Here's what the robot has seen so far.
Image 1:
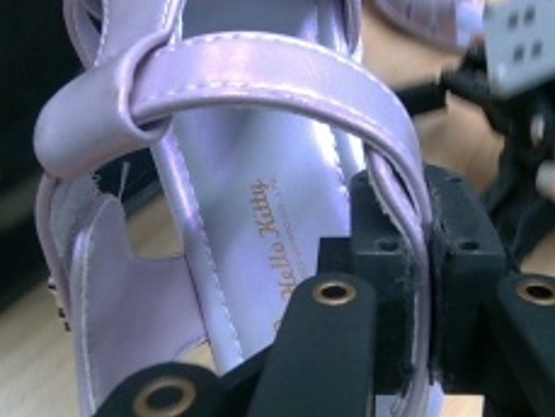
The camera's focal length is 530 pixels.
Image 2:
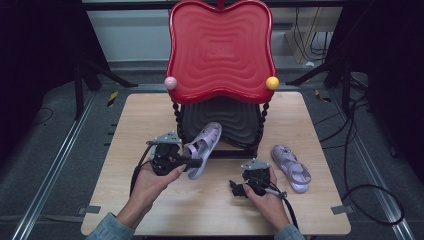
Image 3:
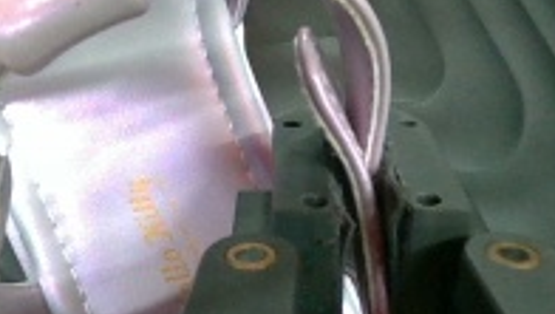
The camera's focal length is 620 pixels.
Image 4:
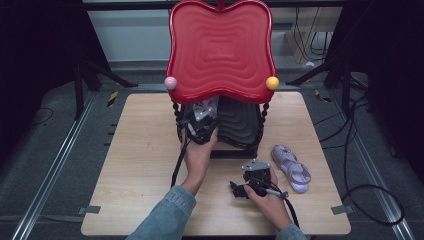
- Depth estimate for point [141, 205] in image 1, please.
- 0.272 m.
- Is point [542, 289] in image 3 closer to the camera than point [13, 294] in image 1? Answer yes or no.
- Yes.
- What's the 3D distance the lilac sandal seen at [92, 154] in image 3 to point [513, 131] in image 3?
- 0.116 m.
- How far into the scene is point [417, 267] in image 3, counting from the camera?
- 0.082 m.
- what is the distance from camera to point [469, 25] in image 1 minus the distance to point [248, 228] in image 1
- 0.223 m.
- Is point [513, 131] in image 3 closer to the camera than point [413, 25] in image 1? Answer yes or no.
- Yes.
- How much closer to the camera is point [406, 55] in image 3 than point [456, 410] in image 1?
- 0.082 m.
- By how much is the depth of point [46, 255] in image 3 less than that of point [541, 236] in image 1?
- 0.150 m.
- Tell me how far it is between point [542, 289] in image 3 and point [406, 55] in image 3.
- 0.117 m.
